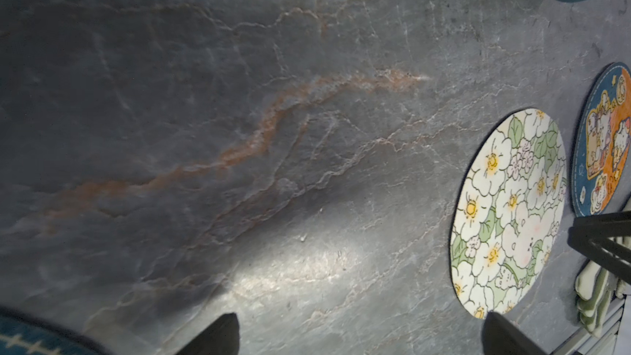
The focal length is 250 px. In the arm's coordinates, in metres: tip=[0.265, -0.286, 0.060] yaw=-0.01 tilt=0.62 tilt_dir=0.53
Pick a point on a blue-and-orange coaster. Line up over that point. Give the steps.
Blue-and-orange coaster: at (601, 152)
Spot straight below the gripper: (311, 278)
Offset right in the image ≈ 0.360 m
Offset up in the image ≈ 0.057 m
Image right, in the arm's axes = (cos(yaw), sin(yaw)) = (cos(-0.01), sin(-0.01)) = (1.000, -0.010)
Image up, in the arm's axes = (-sin(yaw), cos(yaw)) = (0.010, 1.000)
Move = offset right × image right + offset up × image up = 0.360 × (1.000, -0.010) + 0.057 × (0.010, 1.000) = (0.361, 0.053) m
New position = tip + move = (0.265, -0.286) + (0.361, 0.053) = (0.626, -0.233) m
Length of the move = √(0.361² + 0.053²) = 0.365 m
Lined up before the move (within 0.02 m)? 0.365 ≥ 0.02, so no
